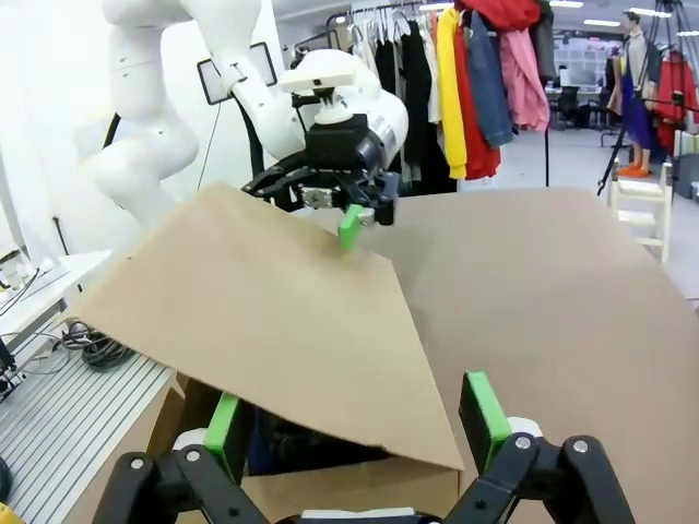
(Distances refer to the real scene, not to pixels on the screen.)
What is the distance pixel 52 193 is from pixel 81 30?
3.509ft

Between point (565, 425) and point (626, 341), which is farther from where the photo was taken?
point (626, 341)

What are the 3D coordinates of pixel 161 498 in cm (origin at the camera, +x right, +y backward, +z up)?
(-5.2, -8.8, -6.2)

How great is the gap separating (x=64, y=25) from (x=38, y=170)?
92.4 centimetres

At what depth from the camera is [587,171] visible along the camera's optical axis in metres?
3.517

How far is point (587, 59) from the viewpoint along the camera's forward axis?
16.380 feet

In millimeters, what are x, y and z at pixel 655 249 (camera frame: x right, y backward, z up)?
(1895, -1941, 135)

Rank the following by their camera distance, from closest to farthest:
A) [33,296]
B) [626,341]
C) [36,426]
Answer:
[626,341] → [36,426] → [33,296]

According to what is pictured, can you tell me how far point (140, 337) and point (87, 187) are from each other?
246.7cm

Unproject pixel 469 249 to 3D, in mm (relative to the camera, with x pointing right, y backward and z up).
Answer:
(173, -559, 32)

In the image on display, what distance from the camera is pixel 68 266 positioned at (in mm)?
1000

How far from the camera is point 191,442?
0.336 feet

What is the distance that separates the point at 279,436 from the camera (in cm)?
19.2

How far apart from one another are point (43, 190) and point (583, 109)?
23.161ft

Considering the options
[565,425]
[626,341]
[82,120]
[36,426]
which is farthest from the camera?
[82,120]

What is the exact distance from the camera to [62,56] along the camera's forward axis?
161.8 centimetres

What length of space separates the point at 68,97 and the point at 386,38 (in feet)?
5.940

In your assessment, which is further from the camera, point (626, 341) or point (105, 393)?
point (105, 393)

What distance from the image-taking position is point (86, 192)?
201.5 centimetres

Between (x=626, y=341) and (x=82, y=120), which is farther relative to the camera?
(x=82, y=120)

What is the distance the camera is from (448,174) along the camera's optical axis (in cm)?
174.1

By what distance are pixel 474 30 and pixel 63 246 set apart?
266.1cm

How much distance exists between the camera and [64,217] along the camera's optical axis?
83.42 inches
